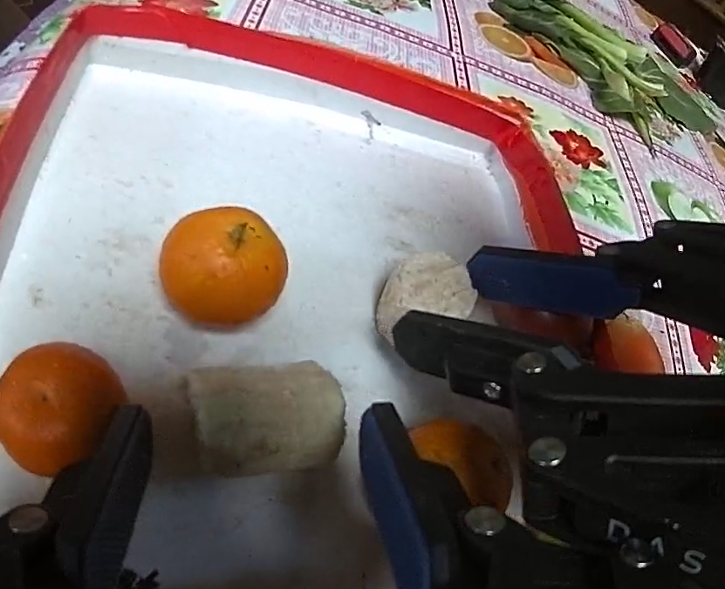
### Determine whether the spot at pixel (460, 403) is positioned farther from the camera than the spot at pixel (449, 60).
No

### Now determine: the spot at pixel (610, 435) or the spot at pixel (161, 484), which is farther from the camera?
The spot at pixel (161, 484)

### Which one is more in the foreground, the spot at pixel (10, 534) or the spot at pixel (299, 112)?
The spot at pixel (10, 534)

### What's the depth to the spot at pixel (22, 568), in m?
About 0.058m

